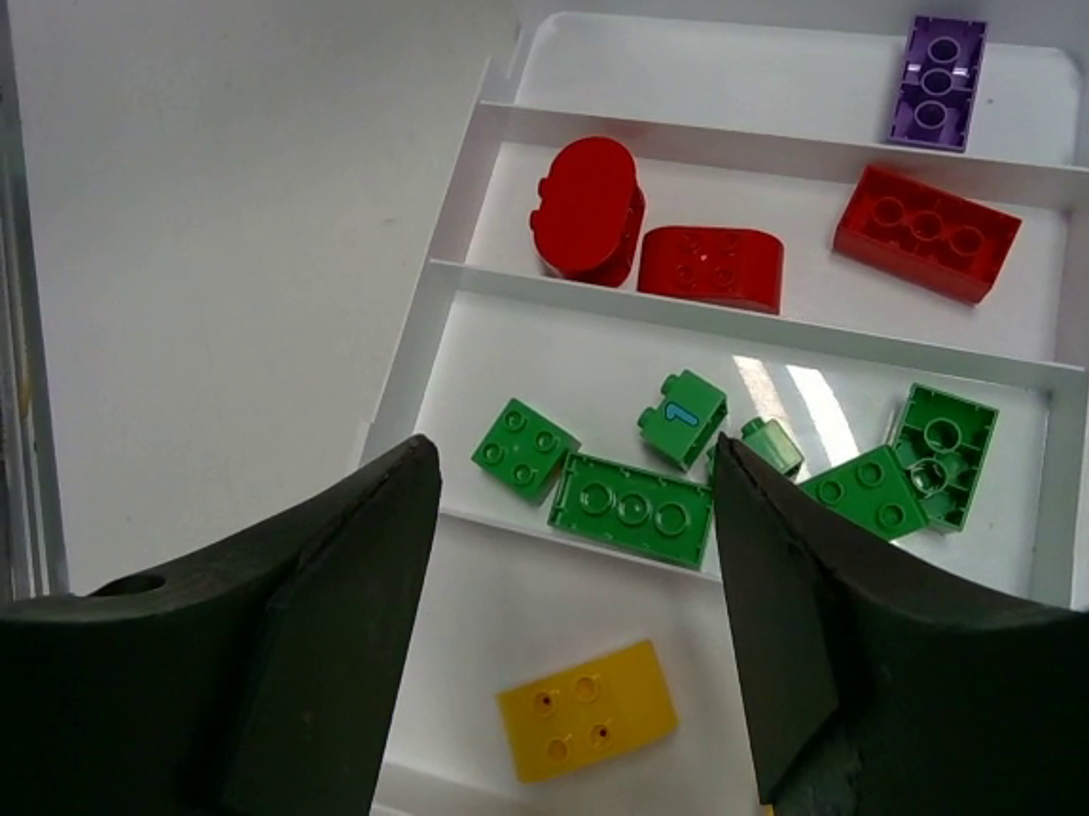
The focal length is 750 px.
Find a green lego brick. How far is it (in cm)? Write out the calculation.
Pixel: (650, 514)
Endpoints: (623, 548), (643, 471)
Size in the image = sqrt((643 - 623)^2 + (548 - 471)^2) = 80 px
Actual size ≈ 3.2 cm
Depth = focal length * actual size / size in the image = 750 * 3.2 / 80 = 30.0 cm
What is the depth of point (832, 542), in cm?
9.2
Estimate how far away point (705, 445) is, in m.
0.305
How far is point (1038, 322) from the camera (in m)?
0.299
